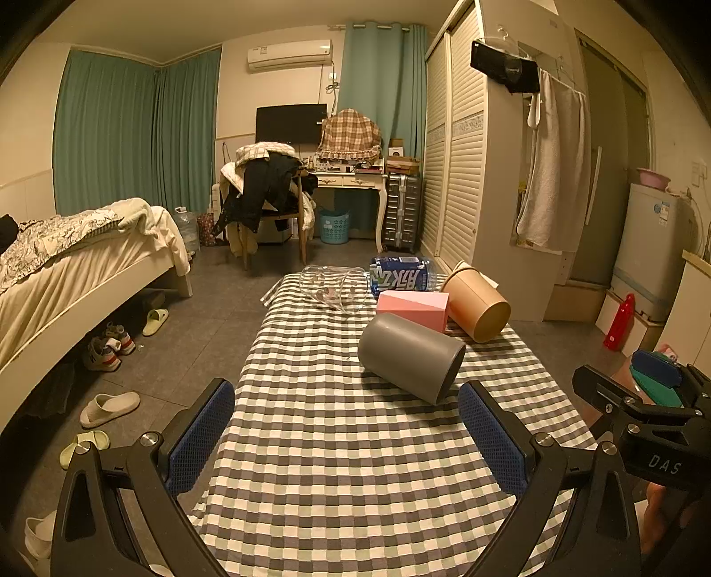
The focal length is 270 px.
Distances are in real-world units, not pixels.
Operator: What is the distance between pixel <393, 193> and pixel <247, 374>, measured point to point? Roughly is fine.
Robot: 223 cm
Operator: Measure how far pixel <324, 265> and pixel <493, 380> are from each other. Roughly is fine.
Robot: 187 cm
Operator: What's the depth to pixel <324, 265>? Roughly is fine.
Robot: 209 cm
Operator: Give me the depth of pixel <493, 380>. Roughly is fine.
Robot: 29 cm
